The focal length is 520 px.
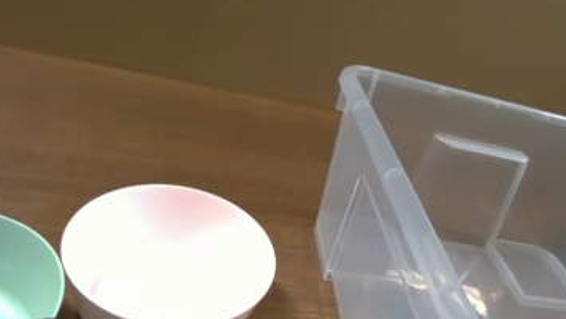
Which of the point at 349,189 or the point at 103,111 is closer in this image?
the point at 349,189

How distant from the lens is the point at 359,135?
321 mm

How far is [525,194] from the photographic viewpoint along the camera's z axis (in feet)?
1.476

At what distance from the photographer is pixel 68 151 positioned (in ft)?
1.435

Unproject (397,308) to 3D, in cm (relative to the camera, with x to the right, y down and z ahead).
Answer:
(5.9, 7.7, 26.2)

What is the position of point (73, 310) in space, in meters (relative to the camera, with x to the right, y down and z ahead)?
(-0.120, 0.087, 0.305)

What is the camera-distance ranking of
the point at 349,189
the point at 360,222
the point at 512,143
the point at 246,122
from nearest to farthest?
the point at 360,222, the point at 349,189, the point at 512,143, the point at 246,122

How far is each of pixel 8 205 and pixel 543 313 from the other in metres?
0.414

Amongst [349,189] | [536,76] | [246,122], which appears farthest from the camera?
[536,76]

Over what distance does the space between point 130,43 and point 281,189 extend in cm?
25.6

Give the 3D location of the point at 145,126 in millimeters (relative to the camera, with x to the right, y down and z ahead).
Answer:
(-131, -32, 503)

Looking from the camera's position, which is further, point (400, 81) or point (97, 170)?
point (97, 170)

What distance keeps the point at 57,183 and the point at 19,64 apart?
0.212 m

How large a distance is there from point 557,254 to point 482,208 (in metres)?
0.109

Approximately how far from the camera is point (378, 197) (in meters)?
0.278

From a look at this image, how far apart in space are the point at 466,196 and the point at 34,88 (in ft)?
1.372

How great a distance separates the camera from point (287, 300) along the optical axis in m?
0.353

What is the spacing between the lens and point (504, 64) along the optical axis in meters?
0.634

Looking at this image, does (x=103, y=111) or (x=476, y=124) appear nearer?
(x=476, y=124)

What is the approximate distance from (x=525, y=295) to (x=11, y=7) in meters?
0.573

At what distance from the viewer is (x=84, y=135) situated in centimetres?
46.4

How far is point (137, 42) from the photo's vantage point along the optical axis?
0.583 meters

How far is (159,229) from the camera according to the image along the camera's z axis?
0.347 metres
